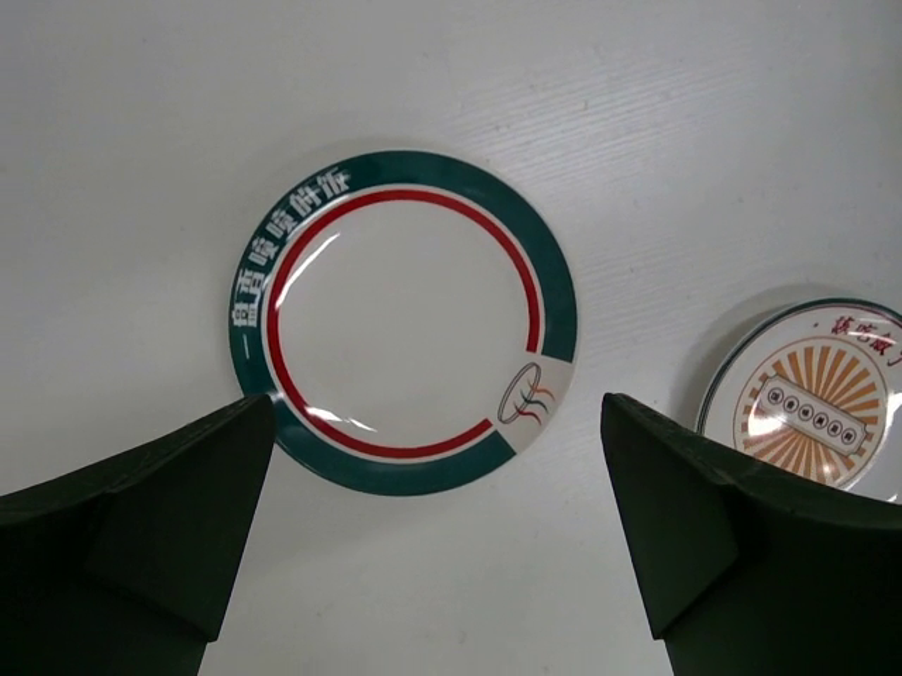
The sunburst plate at pixel 825,402 appears at a camera distance of 14.3 inches.
Relative to the camera, the ringed-rim plate at pixel 400,321 sits at a depth of 12.7 inches.
Edge to edge, the ringed-rim plate at pixel 400,321 spans 7.7 inches.
Taking depth into account, the sunburst plate at pixel 825,402 and the ringed-rim plate at pixel 400,321 are 11.3 inches apart.
